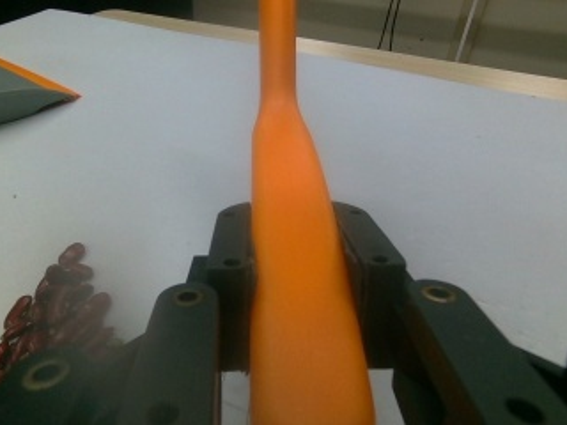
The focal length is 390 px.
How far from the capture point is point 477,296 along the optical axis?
169 millimetres

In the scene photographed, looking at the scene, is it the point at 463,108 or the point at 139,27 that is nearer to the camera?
the point at 463,108

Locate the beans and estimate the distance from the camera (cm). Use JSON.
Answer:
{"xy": [52, 314], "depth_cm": 15.4}

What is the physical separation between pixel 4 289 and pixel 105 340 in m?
0.062

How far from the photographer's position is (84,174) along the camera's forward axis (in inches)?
9.04

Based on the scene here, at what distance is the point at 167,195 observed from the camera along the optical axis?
0.215 meters

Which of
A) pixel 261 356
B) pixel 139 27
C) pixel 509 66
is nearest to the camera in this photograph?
pixel 261 356

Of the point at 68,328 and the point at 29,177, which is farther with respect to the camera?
the point at 29,177

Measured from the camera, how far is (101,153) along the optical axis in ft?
0.813

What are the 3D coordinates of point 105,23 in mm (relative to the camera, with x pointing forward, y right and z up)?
(464, -224, 237)

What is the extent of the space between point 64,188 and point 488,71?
1.302 feet

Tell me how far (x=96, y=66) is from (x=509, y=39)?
127.3 centimetres

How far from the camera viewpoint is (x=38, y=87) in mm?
285

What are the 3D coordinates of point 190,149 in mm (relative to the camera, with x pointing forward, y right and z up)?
(251, -62, 42)

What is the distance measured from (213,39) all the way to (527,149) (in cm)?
31.4

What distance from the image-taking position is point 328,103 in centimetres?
30.1

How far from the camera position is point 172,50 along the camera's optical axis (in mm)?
388

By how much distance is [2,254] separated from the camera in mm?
180
